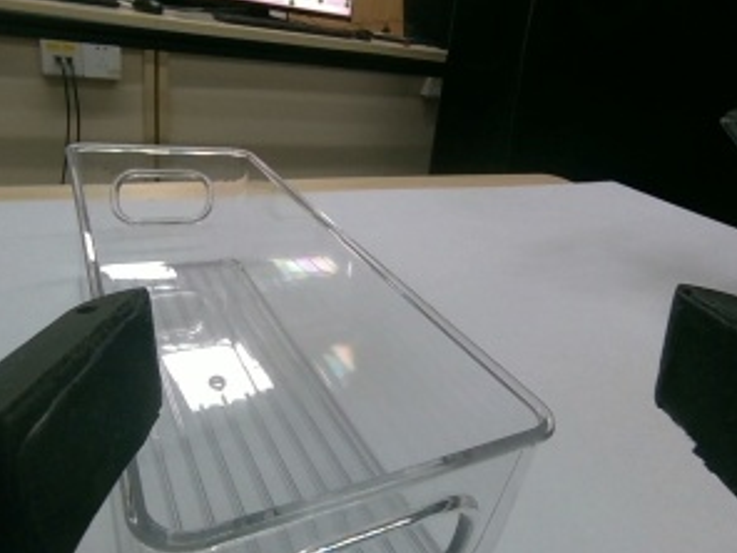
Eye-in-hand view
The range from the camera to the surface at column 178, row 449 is 21 centimetres.
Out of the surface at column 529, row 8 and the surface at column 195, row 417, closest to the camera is the surface at column 195, row 417.
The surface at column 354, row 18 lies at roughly 206 centimetres from the camera.
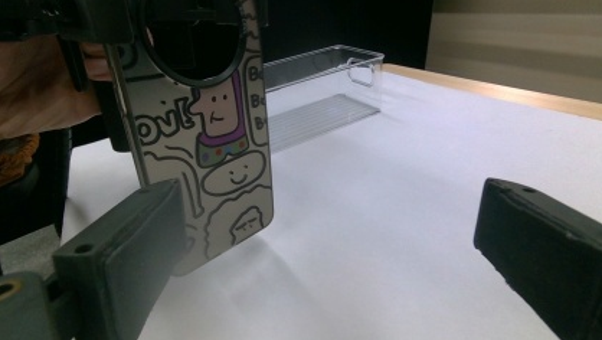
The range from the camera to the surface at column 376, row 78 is 38 centimetres.
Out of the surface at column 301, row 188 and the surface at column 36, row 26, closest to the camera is the surface at column 36, row 26.
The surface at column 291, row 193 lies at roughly 29 centimetres from the camera.
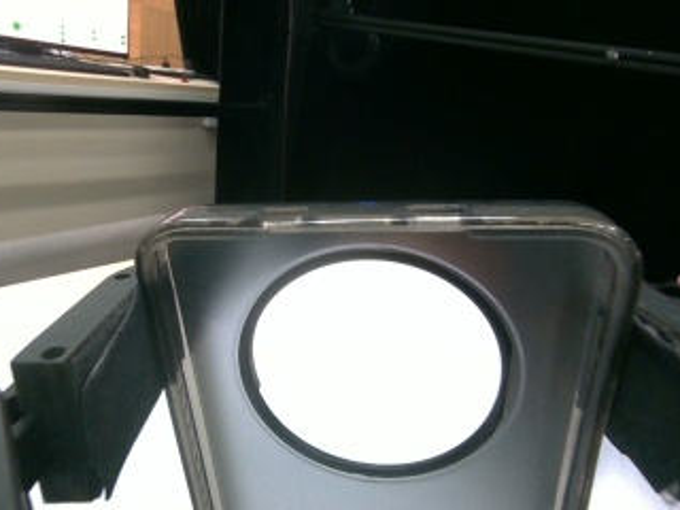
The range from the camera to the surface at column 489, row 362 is 8 centimetres.
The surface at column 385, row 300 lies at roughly 8 centimetres from the camera.
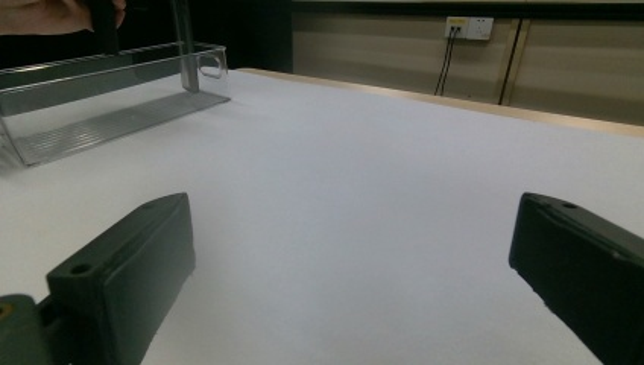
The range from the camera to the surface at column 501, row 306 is 17 centimetres.
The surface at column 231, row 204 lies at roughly 25 centimetres from the camera.
